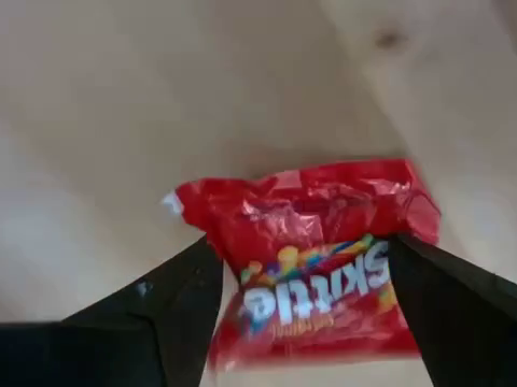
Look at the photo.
* **jaw tip to the red candy packet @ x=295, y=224 distance:** 15 mm
